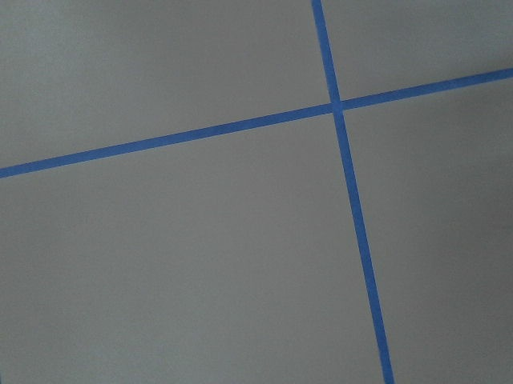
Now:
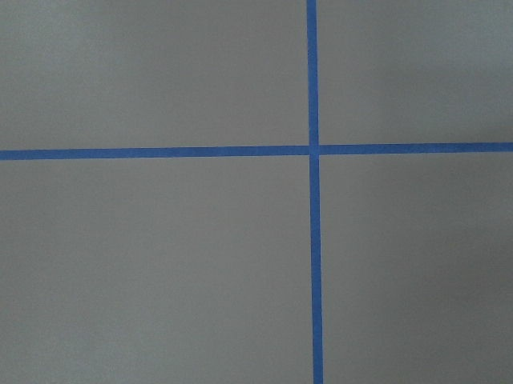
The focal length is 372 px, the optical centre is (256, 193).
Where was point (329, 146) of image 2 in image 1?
[351, 100]
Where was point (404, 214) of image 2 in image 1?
[437, 154]
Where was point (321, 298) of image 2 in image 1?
[369, 252]
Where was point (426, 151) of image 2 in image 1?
[448, 88]
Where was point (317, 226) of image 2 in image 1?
[353, 181]
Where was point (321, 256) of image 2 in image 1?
[362, 210]
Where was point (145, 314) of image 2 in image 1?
[199, 297]
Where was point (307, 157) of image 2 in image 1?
[331, 114]
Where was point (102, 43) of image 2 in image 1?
[110, 40]
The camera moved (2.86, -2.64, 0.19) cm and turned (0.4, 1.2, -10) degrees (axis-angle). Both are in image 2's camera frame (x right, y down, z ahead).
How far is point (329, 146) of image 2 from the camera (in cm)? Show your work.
Match in image 1: (351, 100)
Lens distortion: small
With the camera's turn undone = (351, 100) rotated by (-0.4, -1.2, 10) degrees = (357, 120)
Disparity in x = 357 - 329 = 28 px
Pixels from centre = 357 - 256 = 101 px
Depth = (focal length × move right - pixels from centre × move ahead) / disparity = (372 × 2.86 - 101 × 0.19) / 28 = (1063.92 - 19.19) / 28 = 1044.73 / 28 = 37.3 cm
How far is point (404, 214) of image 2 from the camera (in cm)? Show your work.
Match in image 1: (437, 154)
Lens distortion: small
With the camera's turn undone = (437, 154) rotated by (-0.4, -1.2, 10) degrees = (431, 188)
Disparity in x = 431 - 404 = 27 px
Pixels from centre = 431 - 256 = 175 px
Depth = (focal length × move right - pixels from centre × move ahead) / disparity = (372 × 2.86 - 175 × 0.19) / 27 = (1063.92 - 33.25) / 27 = 1030.67 / 27 = 38.2 cm
